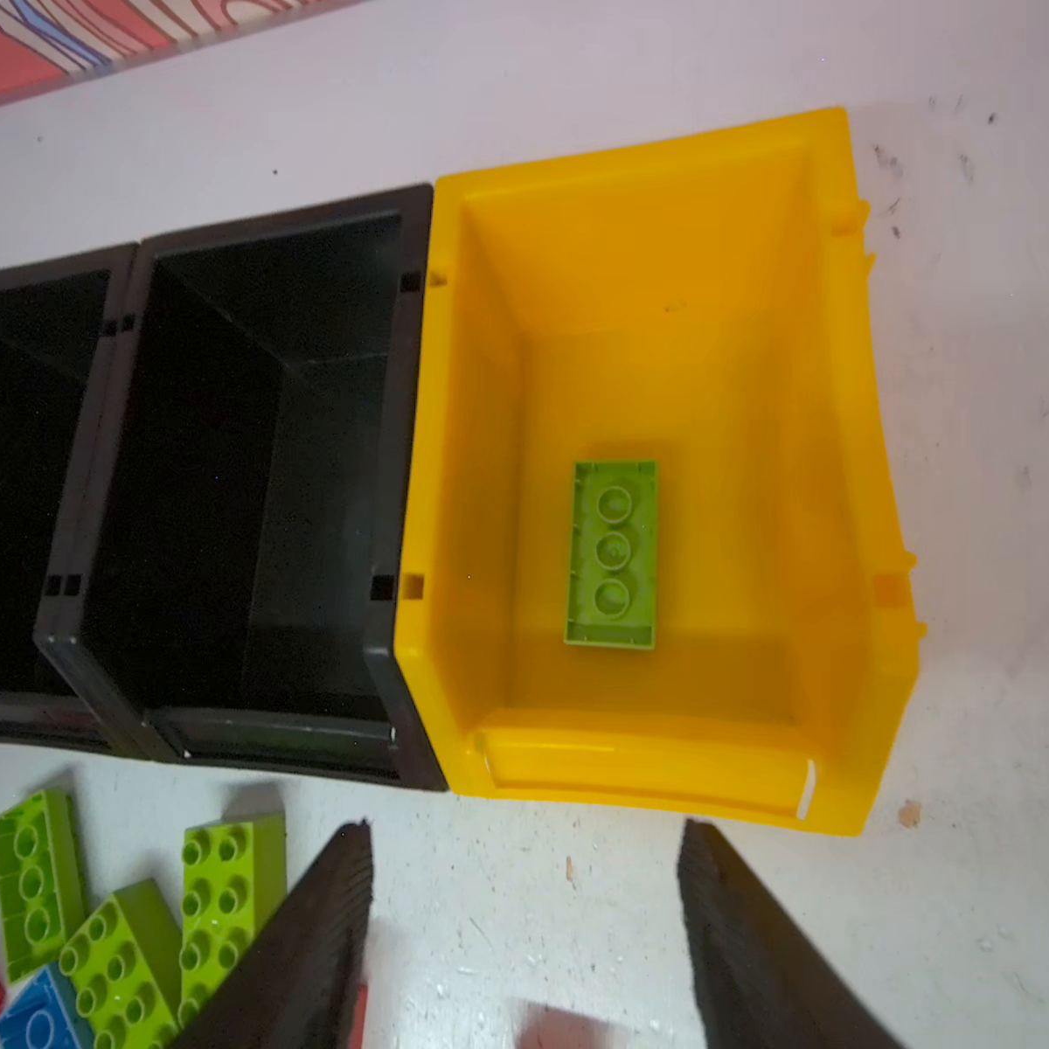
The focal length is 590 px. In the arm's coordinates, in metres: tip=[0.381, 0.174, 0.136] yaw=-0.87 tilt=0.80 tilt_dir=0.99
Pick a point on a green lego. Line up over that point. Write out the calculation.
Green lego: pixel (612, 552)
Where the gripper would land: (594, 788)
Offset right in the image ~ 0.006 m
Offset up in the image ~ 0.072 m
Image right, in the arm's axes = (cos(yaw), sin(yaw)) = (cos(-0.87), sin(-0.87)) = (0.645, -0.764)
Image up, in the arm's axes = (-sin(yaw), cos(yaw)) = (0.764, 0.645)
Move = offset right * image right + offset up * image up = 0.006 * (0.645, -0.764) + 0.072 * (0.764, 0.645) = (0.059, 0.042) m
Goal = tip + move = (0.381, 0.174) + (0.059, 0.042) = (0.440, 0.216) m
Length of the move = sqrt(0.059**2 + 0.042**2) = 0.072 m
Lined up already (within 0.02 m)? 0.072 >= 0.02, so no
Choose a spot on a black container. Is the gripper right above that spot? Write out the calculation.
Black container: pixel (215, 617)
Where the gripper would land: (594, 788)
Offset right in the image ~ -0.155 m
Offset up in the image ~ 0.056 m
Image right, in the arm's axes = (cos(yaw), sin(yaw)) = (cos(-0.87), sin(-0.87)) = (0.645, -0.764)
Image up, in the arm's axes = (-sin(yaw), cos(yaw)) = (0.764, 0.645)
Move = offset right * image right + offset up * image up = -0.155 * (0.645, -0.764) + 0.056 * (0.764, 0.645) = (-0.057, 0.155) m
Goal = tip + move = (0.381, 0.174) + (-0.057, 0.155) = (0.324, 0.329) m
Length of the move = sqrt((-0.057)**2 + 0.155**2) = 0.165 m
Lined up (within 0.02 m)? 0.165 >= 0.02, so no
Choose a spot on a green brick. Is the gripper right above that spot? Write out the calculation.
Green brick: pixel (35, 854)
Where the gripper would land: (594, 788)
Offset right in the image ~ -0.249 m
Offset up in the image ~ -0.033 m
Image right, in the arm's axes = (cos(yaw), sin(yaw)) = (cos(-0.87), sin(-0.87)) = (0.645, -0.764)
Image up, in the arm's axes = (-sin(yaw), cos(yaw)) = (0.764, 0.645)
Move = offset right * image right + offset up * image up = -0.249 * (0.645, -0.764) + (-0.033) * (0.764, 0.645) = (-0.186, 0.169) m
Goal = tip + move = (0.381, 0.174) + (-0.186, 0.169) = (0.195, 0.343) m
Length of the move = sqrt((-0.186)**2 + 0.169**2) = 0.251 m
Lined up (within 0.02 m)? 0.251 >= 0.02, so no
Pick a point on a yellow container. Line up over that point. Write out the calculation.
Yellow container: pixel (647, 303)
Where the gripper would land: (594, 788)
Offset right in the image ~ 0.026 m
Offset up in the image ~ 0.159 m
Image right, in the arm's axes = (cos(yaw), sin(yaw)) = (cos(-0.87), sin(-0.87)) = (0.645, -0.764)
Image up, in the arm's axes = (-sin(yaw), cos(yaw)) = (0.764, 0.645)
Move = offset right * image right + offset up * image up = 0.026 * (0.645, -0.764) + 0.159 * (0.764, 0.645) = (0.138, 0.083) m
Goal = tip + move = (0.381, 0.174) + (0.138, 0.083) = (0.519, 0.257) m
Length of the move = sqrt(0.138**2 + 0.083**2) = 0.161 m
Lined up already (within 0.02 m)? 0.161 >= 0.02, so no
